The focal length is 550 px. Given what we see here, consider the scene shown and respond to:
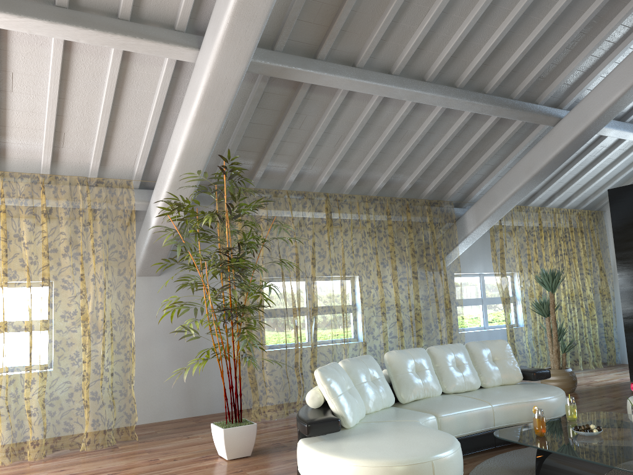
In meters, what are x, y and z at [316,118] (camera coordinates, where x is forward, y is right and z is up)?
(5.72, 0.00, 1.24)

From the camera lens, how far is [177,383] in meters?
6.35

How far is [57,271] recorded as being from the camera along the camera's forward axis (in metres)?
11.5

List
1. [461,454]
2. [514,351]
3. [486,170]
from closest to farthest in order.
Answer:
1. [461,454]
2. [486,170]
3. [514,351]

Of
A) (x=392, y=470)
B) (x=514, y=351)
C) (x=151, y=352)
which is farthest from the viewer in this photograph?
(x=514, y=351)

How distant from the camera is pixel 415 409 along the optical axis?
4.30 metres

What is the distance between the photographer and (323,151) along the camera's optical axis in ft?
20.4

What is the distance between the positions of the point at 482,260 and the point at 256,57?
5.82m

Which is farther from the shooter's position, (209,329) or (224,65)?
(209,329)

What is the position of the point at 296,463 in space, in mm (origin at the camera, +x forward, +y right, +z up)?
(4270, -156, -1760)

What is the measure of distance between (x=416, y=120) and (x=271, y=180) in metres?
1.80

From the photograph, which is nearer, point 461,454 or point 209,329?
point 461,454

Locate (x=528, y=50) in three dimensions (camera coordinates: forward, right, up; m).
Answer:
(5.62, 2.18, 1.92)

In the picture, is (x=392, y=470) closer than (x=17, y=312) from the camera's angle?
Yes

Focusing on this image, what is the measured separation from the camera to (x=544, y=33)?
557cm

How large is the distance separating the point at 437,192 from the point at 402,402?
3.90m

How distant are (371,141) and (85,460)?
14.1 ft

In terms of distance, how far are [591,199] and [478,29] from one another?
197 inches

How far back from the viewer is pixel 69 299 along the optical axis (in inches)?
445

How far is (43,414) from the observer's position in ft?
44.9

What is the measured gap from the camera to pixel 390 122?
6.10 metres

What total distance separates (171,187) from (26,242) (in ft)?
25.9

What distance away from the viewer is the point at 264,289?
1128 centimetres
